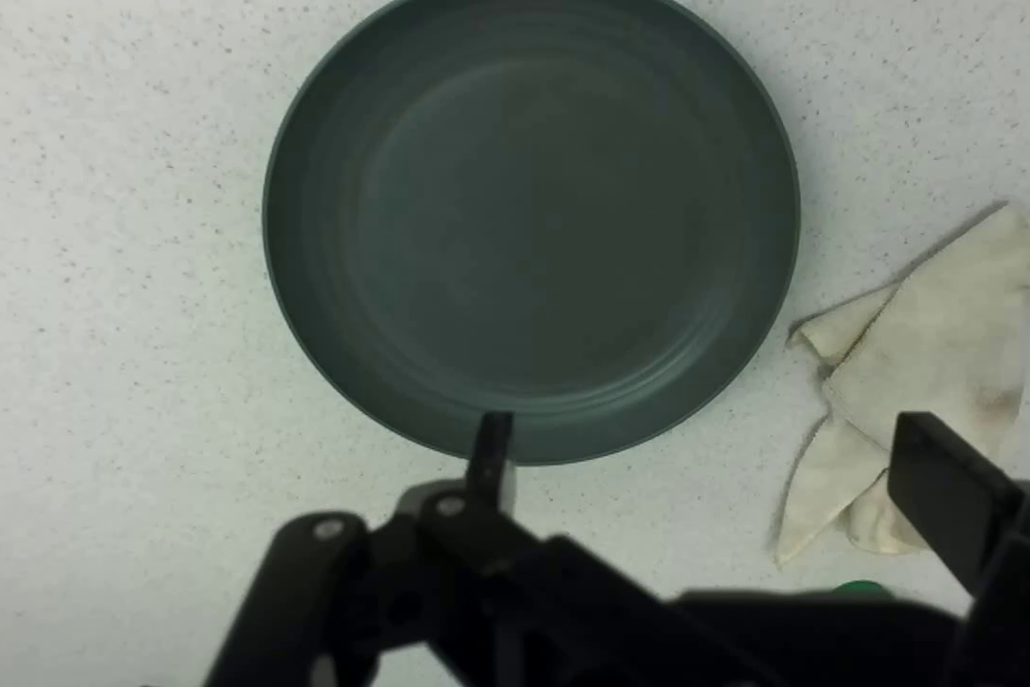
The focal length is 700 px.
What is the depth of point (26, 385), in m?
0.384
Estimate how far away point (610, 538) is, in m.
0.476
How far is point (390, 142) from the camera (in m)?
0.328
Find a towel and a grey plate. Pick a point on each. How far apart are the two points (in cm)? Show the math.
Towel: at (919, 344), depth ≈ 37.7 cm
Grey plate: at (534, 192), depth ≈ 34.4 cm
Difference in the image plane ≈ 21.9 cm
Depth difference = 37.7 - 34.4 = 3.3 cm
Total distance = √(difference in the image plane² + depth difference²) = √(21.9² + 3.3²) = 22.1 cm
